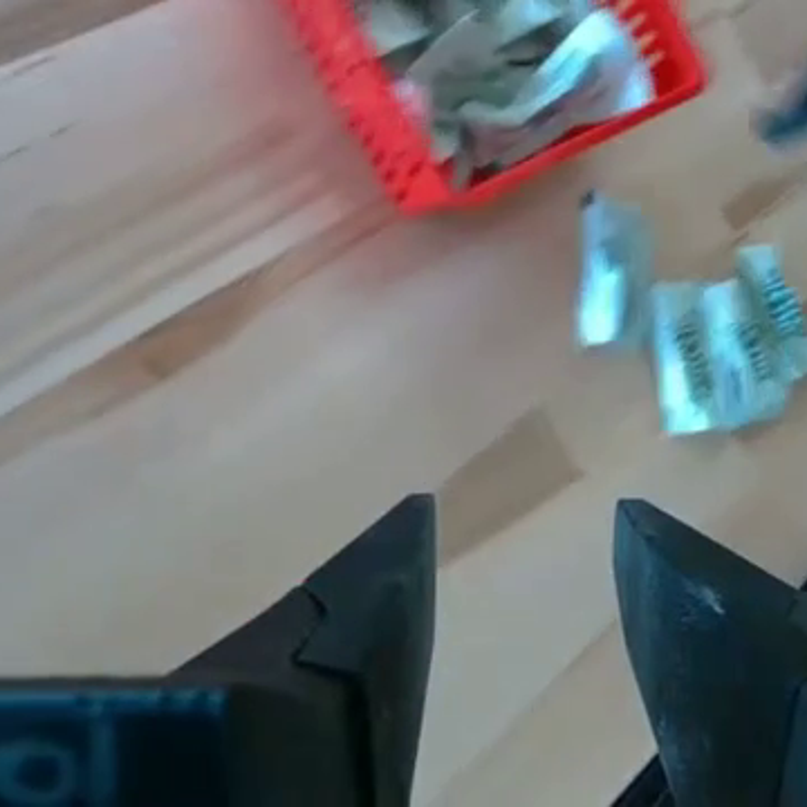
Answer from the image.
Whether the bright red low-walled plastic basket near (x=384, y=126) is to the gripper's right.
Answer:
No
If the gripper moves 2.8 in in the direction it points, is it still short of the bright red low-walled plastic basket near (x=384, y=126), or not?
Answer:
Yes
